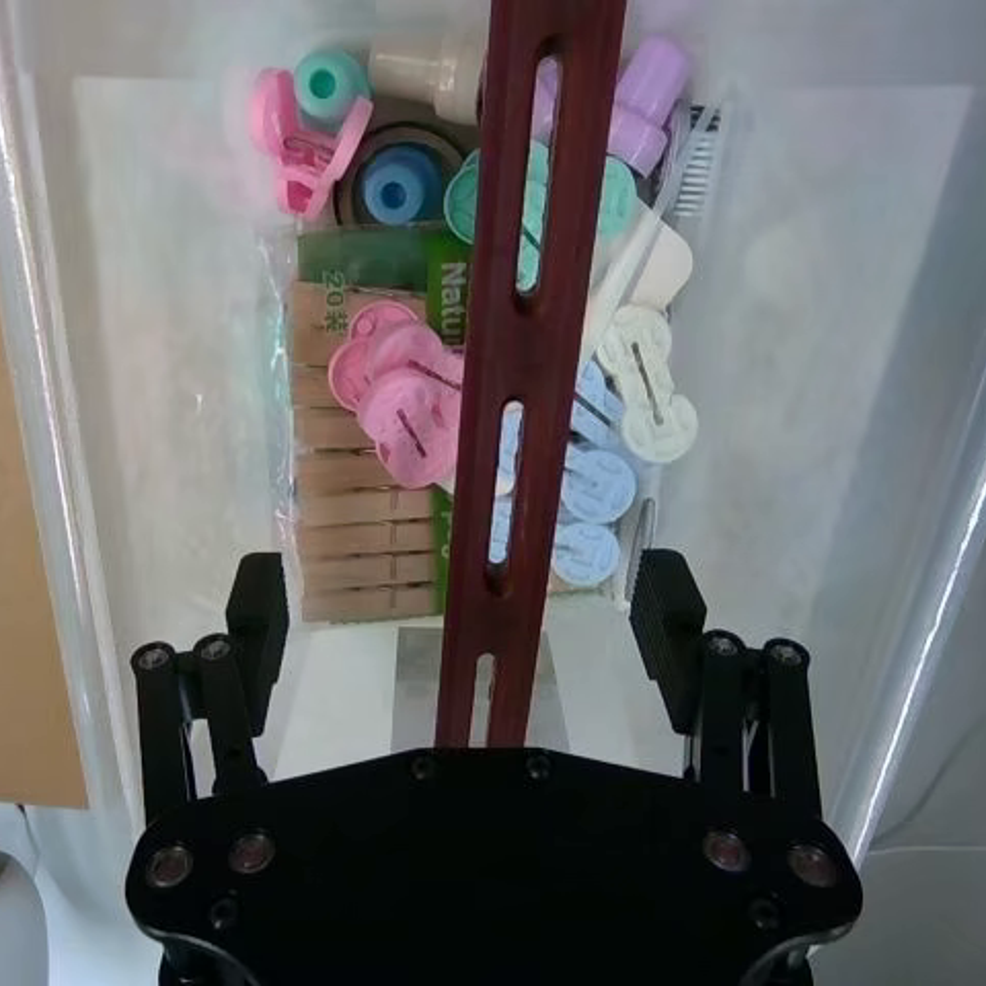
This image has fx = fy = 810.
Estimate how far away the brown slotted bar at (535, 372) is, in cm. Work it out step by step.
True span ≈ 1.8 cm
Edge pixels: (467, 366), (573, 376)
Apparent span = √((573 − 467)² + (376 − 366)²) = 106 px
Distance = focal length × true span ÷ apparent span = 810 × 1.8 ÷ 106 = 13.8 cm
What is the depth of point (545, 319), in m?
0.13
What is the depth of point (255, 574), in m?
0.17
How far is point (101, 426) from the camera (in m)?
0.33
